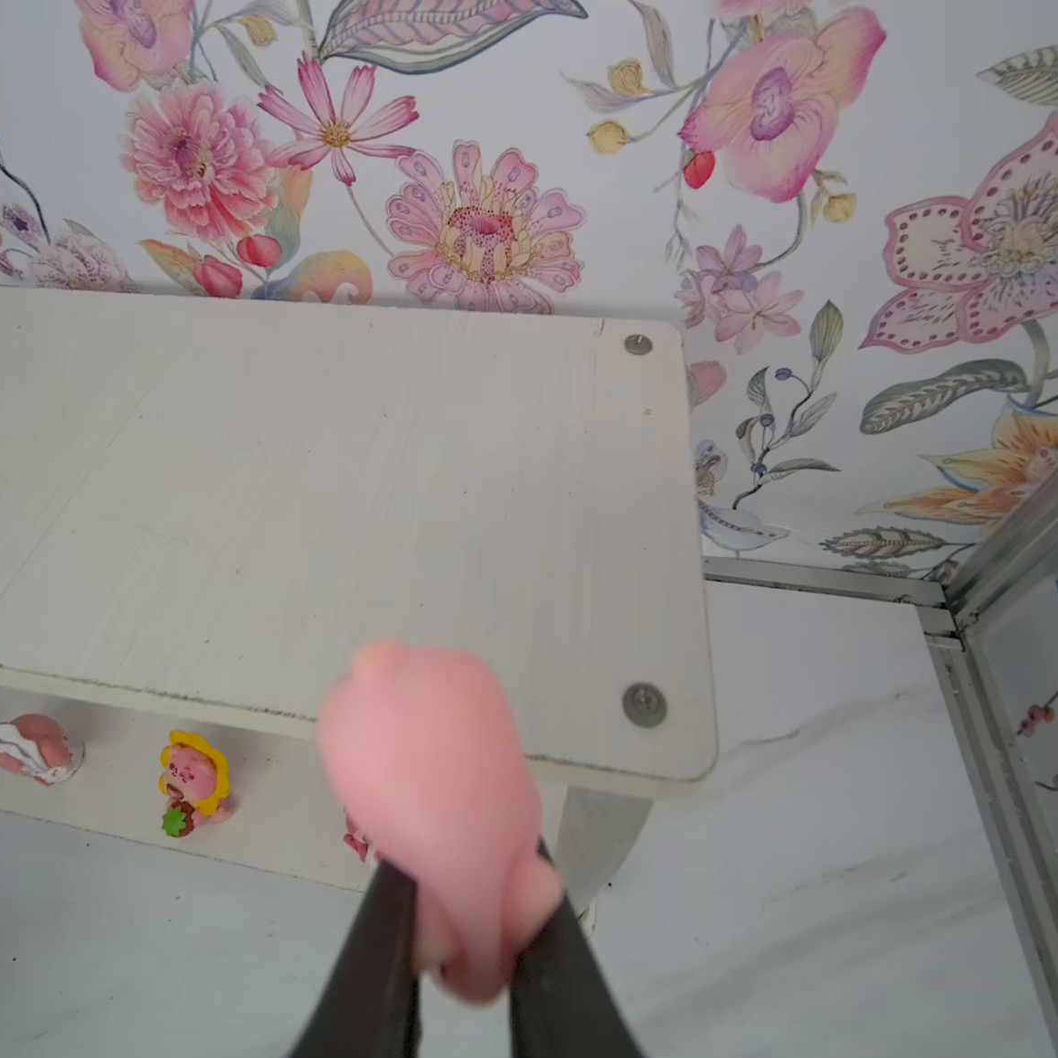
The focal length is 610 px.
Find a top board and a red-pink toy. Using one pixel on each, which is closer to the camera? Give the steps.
Top board: at (111, 499), depth ≈ 23.6 cm
Red-pink toy: at (419, 770), depth ≈ 8.5 cm
Depths: 8.5 < 23.6
Closer: red-pink toy
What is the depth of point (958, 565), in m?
0.59
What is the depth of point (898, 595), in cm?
60.2
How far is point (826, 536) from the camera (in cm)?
60.8
